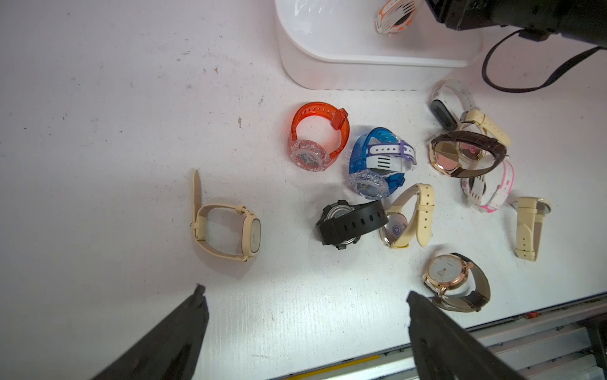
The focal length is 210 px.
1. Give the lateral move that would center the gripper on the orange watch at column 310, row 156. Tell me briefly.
0.6 cm to the right.
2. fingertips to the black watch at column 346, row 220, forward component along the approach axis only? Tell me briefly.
Roughly 8.6 cm ahead of the tips.
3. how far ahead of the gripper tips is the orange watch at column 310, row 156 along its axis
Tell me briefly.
13.6 cm.
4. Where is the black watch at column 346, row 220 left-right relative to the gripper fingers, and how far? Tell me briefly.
3.6 cm to the right, approximately.
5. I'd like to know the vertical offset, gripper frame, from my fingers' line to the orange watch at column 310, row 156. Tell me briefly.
1.9 cm up relative to the gripper axis.
